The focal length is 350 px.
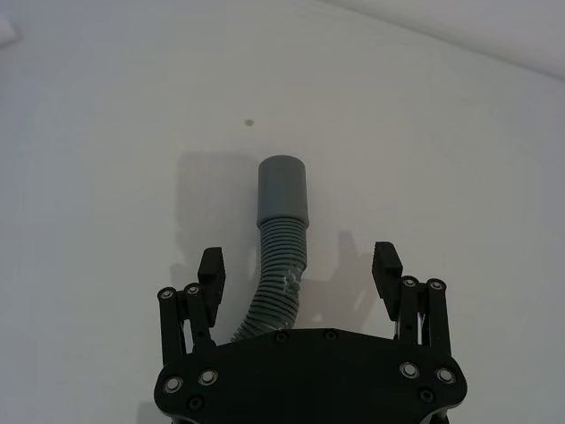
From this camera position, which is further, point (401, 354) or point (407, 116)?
point (407, 116)

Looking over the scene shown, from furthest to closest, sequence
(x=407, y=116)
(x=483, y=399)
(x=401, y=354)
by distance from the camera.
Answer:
1. (x=407, y=116)
2. (x=483, y=399)
3. (x=401, y=354)

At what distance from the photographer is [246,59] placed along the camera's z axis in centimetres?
29.1

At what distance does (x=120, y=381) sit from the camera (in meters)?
0.178

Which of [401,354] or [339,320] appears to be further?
[339,320]

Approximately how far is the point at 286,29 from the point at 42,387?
0.997ft

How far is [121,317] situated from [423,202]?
20.1 cm

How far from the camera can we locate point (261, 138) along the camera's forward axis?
248mm

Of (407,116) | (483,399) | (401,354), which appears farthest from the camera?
(407,116)

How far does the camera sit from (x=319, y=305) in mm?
205

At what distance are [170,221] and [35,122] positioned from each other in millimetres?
124

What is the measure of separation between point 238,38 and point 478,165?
22.0cm

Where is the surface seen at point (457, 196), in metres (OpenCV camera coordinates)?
(0.123, -0.011, 0.245)

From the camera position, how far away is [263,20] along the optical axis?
1.007ft

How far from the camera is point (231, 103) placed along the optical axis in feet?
0.869

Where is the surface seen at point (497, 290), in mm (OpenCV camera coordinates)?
(137, 50, 221)

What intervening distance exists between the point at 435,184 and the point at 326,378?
18.5 centimetres

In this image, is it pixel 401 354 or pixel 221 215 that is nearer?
pixel 401 354

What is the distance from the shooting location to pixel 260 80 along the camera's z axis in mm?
280

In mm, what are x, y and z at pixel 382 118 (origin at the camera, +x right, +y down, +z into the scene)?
(76, -71, 265)

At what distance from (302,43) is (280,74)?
4.0cm

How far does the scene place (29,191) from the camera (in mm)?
210

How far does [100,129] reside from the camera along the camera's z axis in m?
0.240
